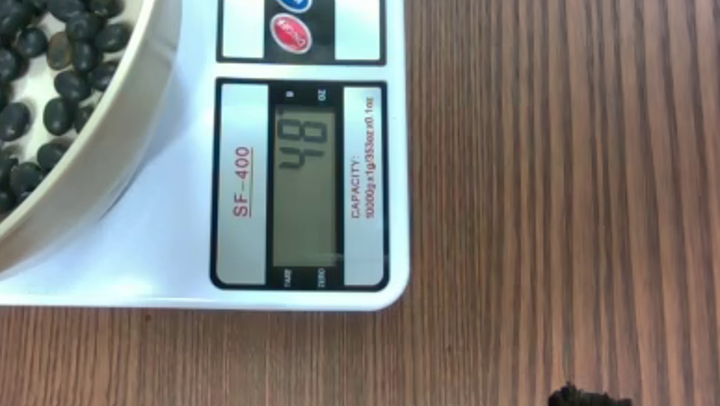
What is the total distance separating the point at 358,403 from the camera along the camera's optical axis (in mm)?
201

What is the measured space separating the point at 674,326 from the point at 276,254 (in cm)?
13.2

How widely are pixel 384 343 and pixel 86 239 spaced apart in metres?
0.10

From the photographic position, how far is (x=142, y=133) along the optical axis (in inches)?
5.36

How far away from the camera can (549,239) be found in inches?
8.34

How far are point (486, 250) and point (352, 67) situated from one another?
0.08 m

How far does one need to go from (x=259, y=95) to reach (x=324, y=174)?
0.109 feet

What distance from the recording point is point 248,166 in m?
0.19

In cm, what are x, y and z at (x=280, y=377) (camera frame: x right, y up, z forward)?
(-2.7, -5.8, 20.1)

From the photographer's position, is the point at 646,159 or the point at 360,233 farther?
the point at 646,159

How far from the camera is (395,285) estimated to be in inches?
7.53

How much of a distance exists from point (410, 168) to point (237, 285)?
72 mm

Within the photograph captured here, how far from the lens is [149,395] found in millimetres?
198

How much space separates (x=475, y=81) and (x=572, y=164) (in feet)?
0.14

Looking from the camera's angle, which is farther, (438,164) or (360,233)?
(438,164)

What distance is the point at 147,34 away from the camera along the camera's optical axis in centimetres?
11.1

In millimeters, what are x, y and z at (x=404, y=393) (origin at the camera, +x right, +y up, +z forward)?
(14, -63, 202)

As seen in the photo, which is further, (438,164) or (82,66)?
(438,164)

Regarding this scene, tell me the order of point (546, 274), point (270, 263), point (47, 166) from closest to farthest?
point (47, 166), point (270, 263), point (546, 274)

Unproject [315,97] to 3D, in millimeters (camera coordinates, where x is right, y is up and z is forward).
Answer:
(-15, 34, 197)

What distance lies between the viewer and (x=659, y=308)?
210 mm

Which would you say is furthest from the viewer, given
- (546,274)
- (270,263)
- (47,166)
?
(546,274)

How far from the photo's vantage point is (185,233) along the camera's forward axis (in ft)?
0.61
